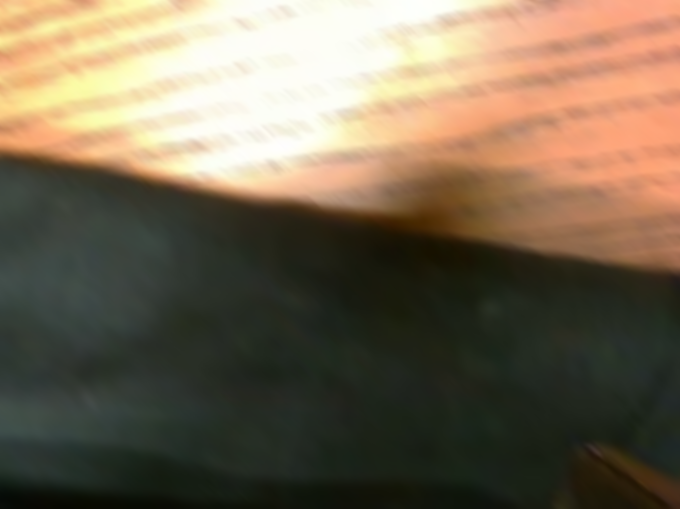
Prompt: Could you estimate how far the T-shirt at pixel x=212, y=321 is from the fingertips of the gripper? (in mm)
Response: 90 mm

